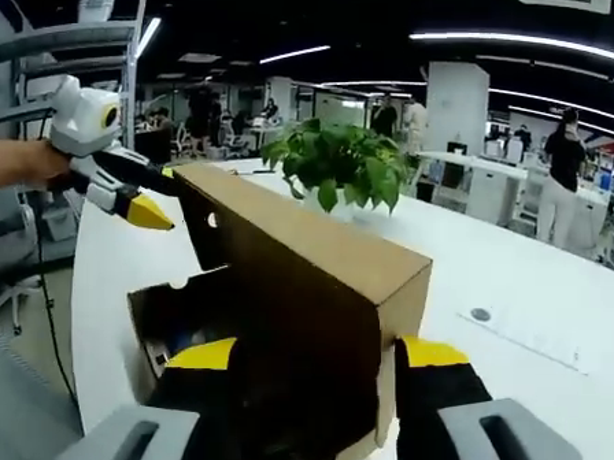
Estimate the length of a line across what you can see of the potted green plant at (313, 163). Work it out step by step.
Physical span ≈ 38.9 cm
Edges: (262, 153), (406, 182)
Span in the image = √((406 - 262)² + (182 - 153)²) = 147 px
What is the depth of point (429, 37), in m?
3.58
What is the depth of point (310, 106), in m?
5.97
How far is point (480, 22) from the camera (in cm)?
277.4
